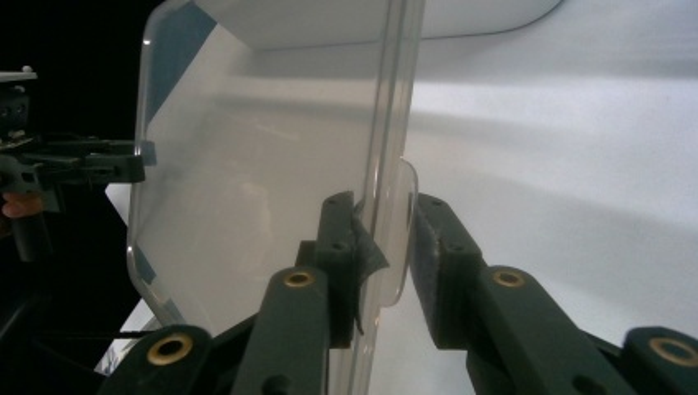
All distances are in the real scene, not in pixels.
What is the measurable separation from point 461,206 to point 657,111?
0.254 ft

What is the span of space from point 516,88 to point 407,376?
0.14 metres

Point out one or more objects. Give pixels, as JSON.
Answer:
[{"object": "lid", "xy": [247, 165]}]

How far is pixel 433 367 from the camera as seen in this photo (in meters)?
0.14

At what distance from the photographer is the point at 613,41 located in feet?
0.49

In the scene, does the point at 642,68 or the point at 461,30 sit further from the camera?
the point at 461,30

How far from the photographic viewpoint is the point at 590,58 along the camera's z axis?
0.15 metres

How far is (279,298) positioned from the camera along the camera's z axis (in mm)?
64

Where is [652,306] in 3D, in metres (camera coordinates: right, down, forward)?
(0.093, 0.034, 0.109)

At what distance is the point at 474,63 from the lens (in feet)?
0.61

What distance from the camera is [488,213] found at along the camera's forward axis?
0.15 meters

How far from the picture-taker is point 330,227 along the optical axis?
0.09m

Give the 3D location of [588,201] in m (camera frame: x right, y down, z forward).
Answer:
(0.088, 0.002, 0.130)

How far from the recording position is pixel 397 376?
145mm

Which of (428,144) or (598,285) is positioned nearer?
(598,285)

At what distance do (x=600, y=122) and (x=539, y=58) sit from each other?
0.150 ft

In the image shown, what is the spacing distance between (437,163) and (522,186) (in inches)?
1.66

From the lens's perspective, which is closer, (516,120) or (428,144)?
(516,120)
